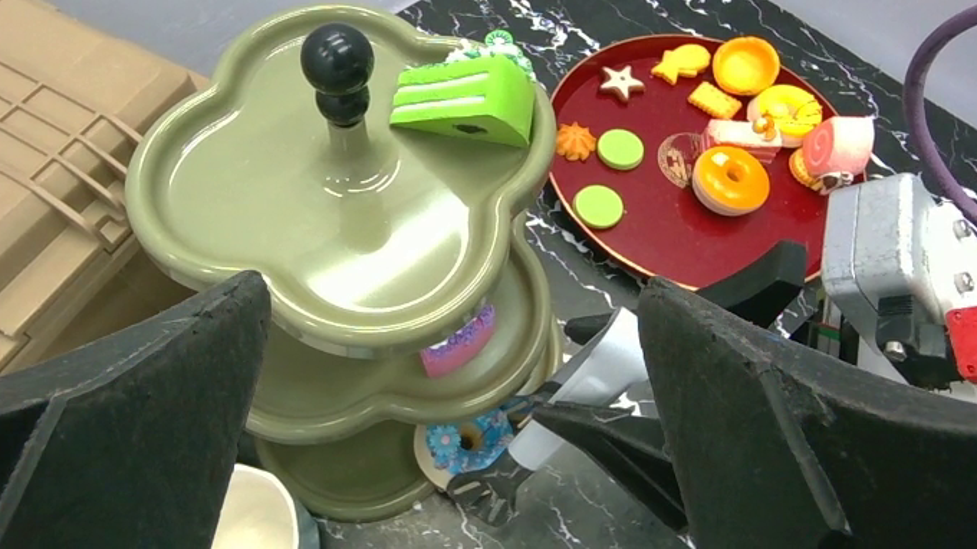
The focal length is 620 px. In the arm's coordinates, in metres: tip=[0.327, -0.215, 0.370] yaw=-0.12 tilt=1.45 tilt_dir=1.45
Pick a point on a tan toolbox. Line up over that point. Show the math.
Tan toolbox: pixel (13, 102)
Where the gripper would land: (442, 488)
Gap right in the picture ≈ -0.254 m
Gap up in the picture ≈ 0.178 m
Picture right, in the arm's axes = (cos(yaw), sin(yaw)) = (cos(-0.12), sin(-0.12)) = (0.993, -0.120)
Picture up, in the arm's axes = (-sin(yaw), cos(yaw)) = (0.120, 0.993)
Move = gap right × picture right + gap up × picture up = -0.254 × (0.993, -0.120) + 0.178 × (0.120, 0.993) = (-0.231, 0.207) m
Goal = tip + move = (0.327, -0.215) + (-0.231, 0.207) = (0.096, -0.008) m
Distance to move = √((-0.231)² + 0.207²) = 0.310 m
Lined up before moving (within 0.02 m)? 0.310 ≥ 0.02, so no
